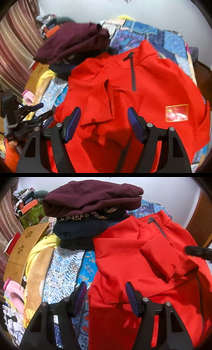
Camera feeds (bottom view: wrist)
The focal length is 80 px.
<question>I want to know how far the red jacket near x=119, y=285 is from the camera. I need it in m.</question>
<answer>0.168 m</answer>
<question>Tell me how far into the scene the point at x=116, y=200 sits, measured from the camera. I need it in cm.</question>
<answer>14.9 cm</answer>
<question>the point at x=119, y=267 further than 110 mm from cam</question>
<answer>yes</answer>
